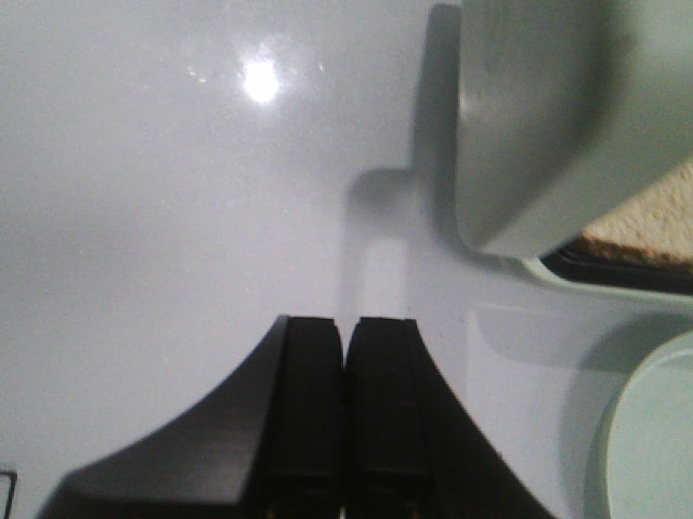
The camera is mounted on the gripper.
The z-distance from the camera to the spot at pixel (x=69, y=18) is 34.3 centimetres.
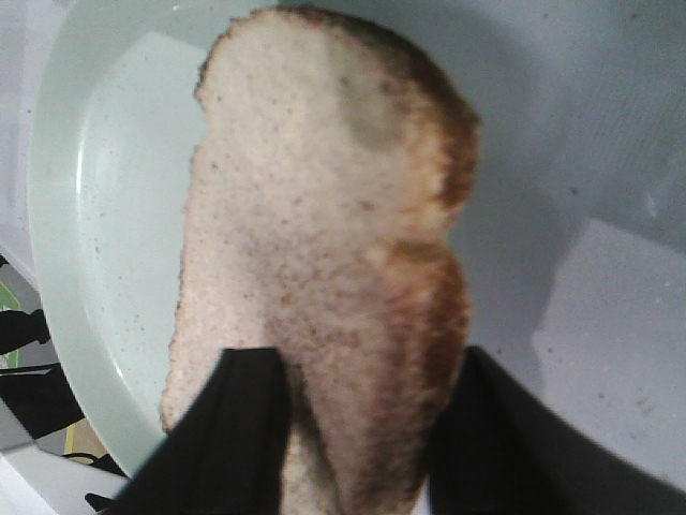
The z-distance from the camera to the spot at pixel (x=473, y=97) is 12.7 centimetres.
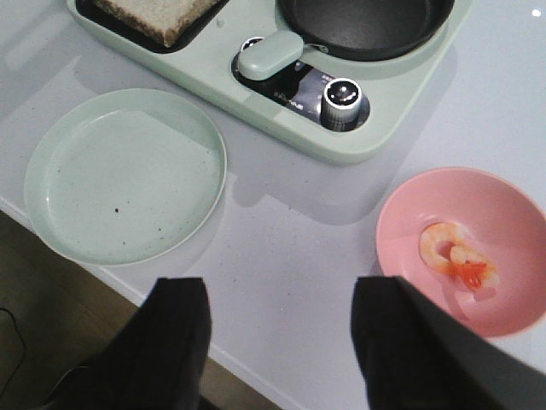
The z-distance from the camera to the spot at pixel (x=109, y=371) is 7.8 centimetres.
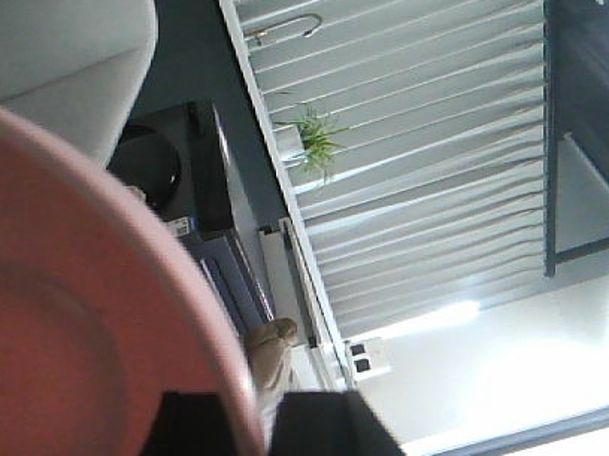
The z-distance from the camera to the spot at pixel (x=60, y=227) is 13.1 centimetres.
